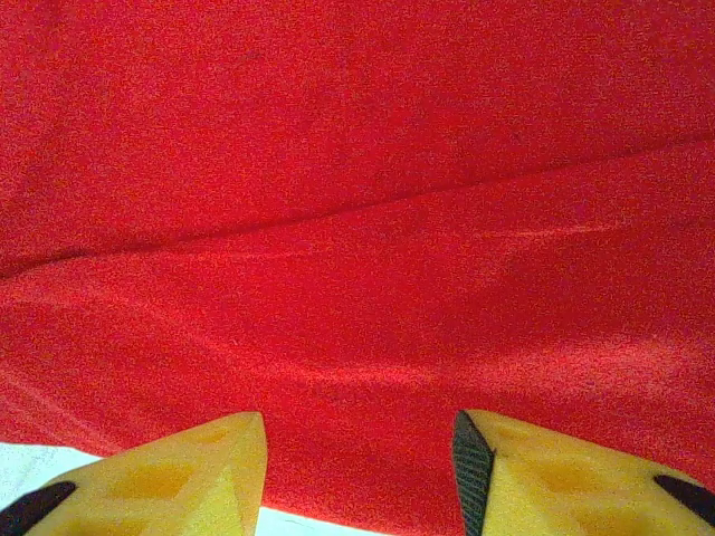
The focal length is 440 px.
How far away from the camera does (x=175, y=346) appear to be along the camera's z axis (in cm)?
18.6

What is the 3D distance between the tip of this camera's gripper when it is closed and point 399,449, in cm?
7.2

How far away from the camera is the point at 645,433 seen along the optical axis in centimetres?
12.0

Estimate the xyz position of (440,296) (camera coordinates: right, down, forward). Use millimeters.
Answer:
(26, 8, 131)

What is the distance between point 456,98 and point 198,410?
0.164 metres

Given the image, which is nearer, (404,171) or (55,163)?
(404,171)

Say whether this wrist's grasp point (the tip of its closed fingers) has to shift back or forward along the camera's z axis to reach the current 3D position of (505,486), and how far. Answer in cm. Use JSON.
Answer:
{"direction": "back", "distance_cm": 2.9}

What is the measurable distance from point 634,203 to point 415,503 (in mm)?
124

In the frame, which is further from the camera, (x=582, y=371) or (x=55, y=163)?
(x=55, y=163)

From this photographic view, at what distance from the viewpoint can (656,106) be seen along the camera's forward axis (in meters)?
0.099

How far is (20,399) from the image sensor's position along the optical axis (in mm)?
251

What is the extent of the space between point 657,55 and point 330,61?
3.15 inches

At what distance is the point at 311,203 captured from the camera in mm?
141

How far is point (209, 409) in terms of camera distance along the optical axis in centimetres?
19.0

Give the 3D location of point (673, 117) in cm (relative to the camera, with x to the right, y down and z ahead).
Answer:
(7.2, -3.4, 9.8)

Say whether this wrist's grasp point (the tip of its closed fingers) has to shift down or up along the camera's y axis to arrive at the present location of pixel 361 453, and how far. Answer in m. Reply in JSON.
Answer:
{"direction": "down", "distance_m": 0.034}

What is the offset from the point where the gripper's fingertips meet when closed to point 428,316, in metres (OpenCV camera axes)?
(0.022, -0.021, 0.042)

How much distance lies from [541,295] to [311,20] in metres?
0.100

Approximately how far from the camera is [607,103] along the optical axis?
0.335 feet

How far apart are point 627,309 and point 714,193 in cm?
3.3

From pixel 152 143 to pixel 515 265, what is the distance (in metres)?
0.131

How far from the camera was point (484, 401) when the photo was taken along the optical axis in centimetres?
13.8

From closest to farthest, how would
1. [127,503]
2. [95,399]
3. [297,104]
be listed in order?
[127,503]
[297,104]
[95,399]

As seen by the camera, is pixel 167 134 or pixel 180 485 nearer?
pixel 180 485

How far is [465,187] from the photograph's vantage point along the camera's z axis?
119 millimetres

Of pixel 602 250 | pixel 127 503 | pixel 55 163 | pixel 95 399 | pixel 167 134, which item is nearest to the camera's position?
pixel 127 503

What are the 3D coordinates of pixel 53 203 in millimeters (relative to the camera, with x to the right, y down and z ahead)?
(-129, -28, 188)
